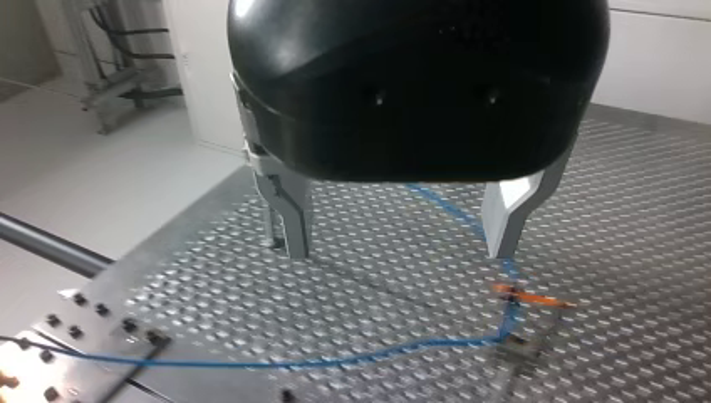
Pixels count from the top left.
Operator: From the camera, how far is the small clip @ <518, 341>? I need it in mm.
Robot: 309 mm.
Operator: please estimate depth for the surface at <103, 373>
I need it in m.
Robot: 0.431 m.
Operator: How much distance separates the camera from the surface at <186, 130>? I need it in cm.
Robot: 223.8 cm.
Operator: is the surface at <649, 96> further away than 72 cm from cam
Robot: Yes.
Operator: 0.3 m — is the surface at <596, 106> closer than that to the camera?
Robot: No.
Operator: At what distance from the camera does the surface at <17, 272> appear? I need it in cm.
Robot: 157.2 cm.
